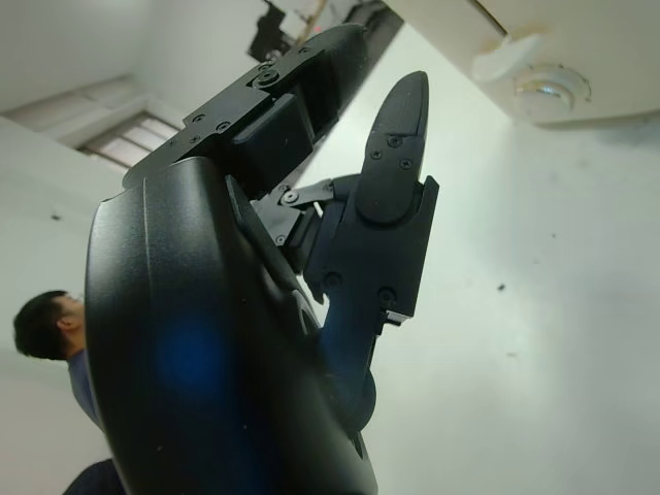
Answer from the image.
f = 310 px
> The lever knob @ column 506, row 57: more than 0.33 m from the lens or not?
No
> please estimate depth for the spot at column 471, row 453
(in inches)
6.3 in
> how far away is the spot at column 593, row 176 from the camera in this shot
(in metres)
0.162 m
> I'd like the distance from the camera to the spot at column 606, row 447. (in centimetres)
11.4 cm
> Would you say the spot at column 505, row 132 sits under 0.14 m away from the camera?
No
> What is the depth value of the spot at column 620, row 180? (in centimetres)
14.8 cm
